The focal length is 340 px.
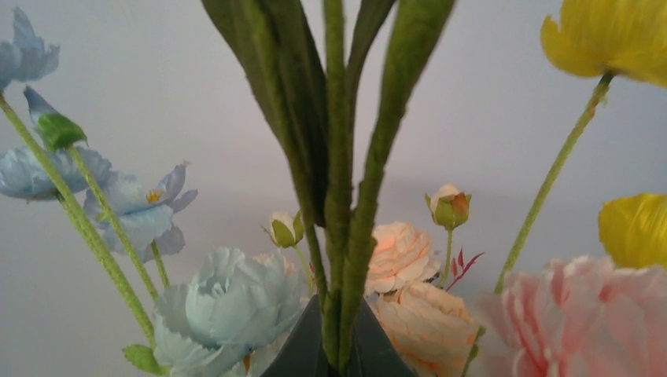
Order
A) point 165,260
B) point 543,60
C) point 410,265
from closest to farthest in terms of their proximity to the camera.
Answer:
point 410,265
point 543,60
point 165,260

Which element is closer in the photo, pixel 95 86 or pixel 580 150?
pixel 580 150

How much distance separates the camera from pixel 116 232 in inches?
6.82

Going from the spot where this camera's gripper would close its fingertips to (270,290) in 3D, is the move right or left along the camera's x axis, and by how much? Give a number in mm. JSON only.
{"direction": "left", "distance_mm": 28}

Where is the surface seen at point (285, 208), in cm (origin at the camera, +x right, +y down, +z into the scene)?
(-6.7, 2.3, 45.6)

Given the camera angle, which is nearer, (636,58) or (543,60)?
(636,58)

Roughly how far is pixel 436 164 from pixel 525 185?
11.3 cm

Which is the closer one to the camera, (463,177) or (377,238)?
(377,238)

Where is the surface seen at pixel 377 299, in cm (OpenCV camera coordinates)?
(2.9, 7.3, 22.8)

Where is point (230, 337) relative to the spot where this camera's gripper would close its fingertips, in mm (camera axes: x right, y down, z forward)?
(-40, 19, 28)

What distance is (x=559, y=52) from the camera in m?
0.13

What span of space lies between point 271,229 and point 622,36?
230 mm

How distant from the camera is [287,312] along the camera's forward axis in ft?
0.45

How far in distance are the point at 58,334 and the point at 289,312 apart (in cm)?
58.7

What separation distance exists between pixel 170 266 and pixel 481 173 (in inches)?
17.48

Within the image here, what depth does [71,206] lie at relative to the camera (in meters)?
0.16

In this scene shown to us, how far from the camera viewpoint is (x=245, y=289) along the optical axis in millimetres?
128

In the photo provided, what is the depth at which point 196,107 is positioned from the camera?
43.6cm

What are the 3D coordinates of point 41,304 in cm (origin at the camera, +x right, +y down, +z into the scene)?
(-45.0, 17.3, 51.3)

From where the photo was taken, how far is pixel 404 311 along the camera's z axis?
8.02 inches

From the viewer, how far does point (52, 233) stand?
0.49m

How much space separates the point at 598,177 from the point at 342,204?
463 millimetres

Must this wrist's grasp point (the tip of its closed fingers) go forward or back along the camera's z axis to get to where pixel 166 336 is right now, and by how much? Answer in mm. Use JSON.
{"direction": "forward", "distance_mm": 24}

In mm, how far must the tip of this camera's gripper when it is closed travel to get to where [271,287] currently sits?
51

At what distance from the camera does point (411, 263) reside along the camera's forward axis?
9.14 inches

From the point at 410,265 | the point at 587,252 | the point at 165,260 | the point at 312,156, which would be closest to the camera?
the point at 312,156

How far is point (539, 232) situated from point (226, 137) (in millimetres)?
419
